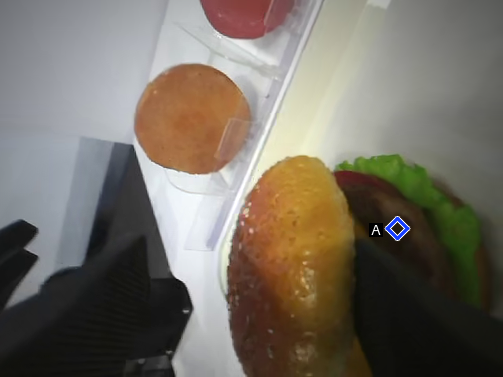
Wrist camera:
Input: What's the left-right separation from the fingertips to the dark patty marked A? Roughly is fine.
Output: 56 mm right
